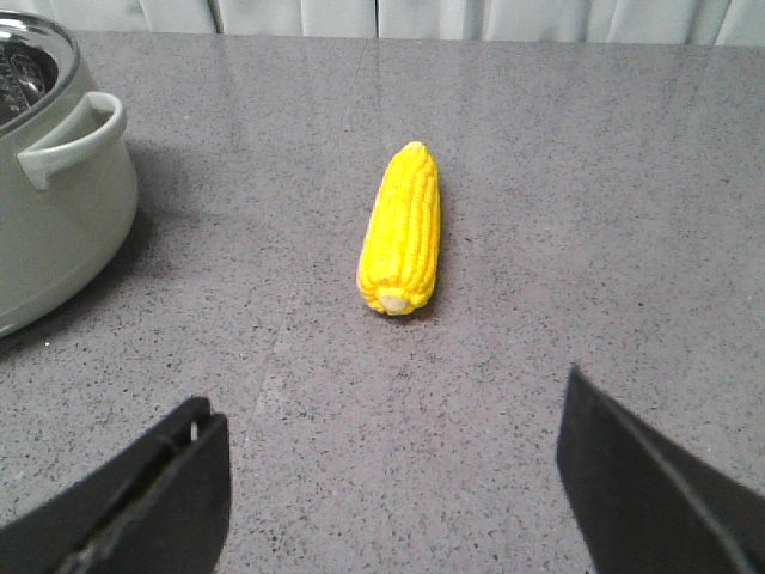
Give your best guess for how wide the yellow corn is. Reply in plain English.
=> Roughly 0.048 metres.
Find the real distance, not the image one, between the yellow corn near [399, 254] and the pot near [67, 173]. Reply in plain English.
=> roughly 0.203 metres
